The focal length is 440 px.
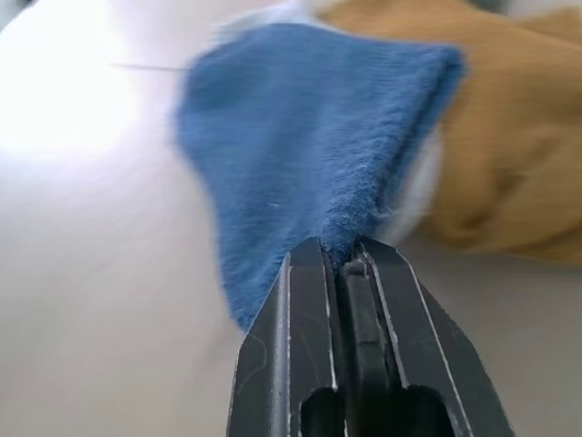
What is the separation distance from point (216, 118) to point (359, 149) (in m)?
0.097

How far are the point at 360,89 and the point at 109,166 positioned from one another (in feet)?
0.589

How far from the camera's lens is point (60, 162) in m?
0.285

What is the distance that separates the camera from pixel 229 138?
17.3cm

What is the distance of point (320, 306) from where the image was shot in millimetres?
67

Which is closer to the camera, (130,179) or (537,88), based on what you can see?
(537,88)

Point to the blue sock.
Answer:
[309,142]

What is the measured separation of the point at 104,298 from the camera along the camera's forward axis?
0.197 metres

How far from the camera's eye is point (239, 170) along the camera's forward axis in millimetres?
157

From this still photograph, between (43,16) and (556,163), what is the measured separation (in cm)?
55.6

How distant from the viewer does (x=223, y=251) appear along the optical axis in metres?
0.141

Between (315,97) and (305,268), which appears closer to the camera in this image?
(305,268)

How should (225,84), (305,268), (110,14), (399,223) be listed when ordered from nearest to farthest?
(305,268) < (399,223) < (225,84) < (110,14)

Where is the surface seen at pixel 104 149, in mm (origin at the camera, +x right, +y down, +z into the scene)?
(-116, -43, 268)

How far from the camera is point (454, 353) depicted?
6.1 centimetres

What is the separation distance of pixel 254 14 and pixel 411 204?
155 millimetres

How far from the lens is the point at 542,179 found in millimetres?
107

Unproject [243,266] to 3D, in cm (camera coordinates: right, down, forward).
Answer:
(-1.4, 1.4, 13.1)
